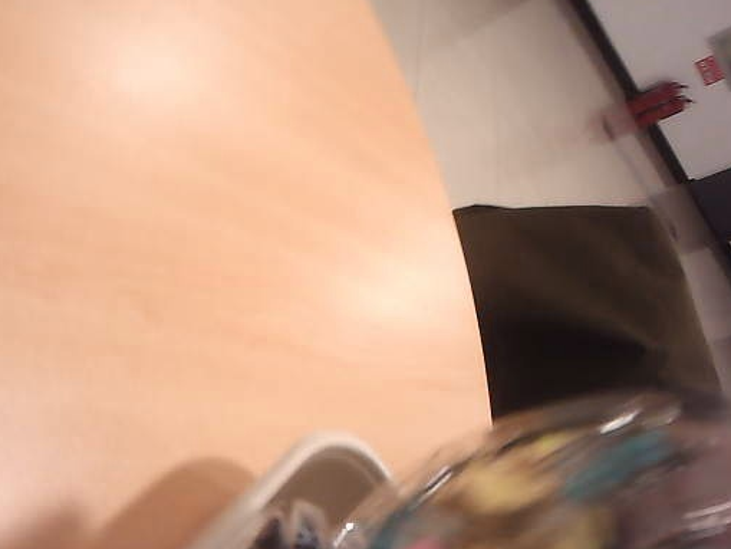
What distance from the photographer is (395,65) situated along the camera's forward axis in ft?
1.579

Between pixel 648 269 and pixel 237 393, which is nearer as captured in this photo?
pixel 237 393

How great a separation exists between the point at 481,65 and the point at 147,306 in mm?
2593

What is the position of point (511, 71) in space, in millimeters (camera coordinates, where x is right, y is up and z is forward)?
(644, 896, 2904)

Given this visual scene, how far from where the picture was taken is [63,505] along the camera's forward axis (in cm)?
19.6

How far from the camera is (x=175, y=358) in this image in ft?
0.805

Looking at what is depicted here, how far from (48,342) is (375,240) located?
8.35 inches

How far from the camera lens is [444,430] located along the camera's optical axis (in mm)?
383

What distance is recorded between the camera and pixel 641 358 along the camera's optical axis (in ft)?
2.105

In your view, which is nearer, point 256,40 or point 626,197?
point 256,40

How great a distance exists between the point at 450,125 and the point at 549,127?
1059mm

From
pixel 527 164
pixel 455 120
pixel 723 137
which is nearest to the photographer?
pixel 455 120

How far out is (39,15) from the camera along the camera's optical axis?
24.5cm

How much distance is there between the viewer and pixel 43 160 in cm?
22.7

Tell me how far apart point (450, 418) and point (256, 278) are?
0.163m

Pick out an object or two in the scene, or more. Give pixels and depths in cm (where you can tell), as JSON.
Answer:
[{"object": "dark chair", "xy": [579, 298], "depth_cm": 66.5}, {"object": "jar", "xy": [565, 520]}]

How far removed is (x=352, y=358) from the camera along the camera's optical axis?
0.333 meters

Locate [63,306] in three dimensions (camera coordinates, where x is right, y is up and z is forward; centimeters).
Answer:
(-10.1, -1.1, 21.6)
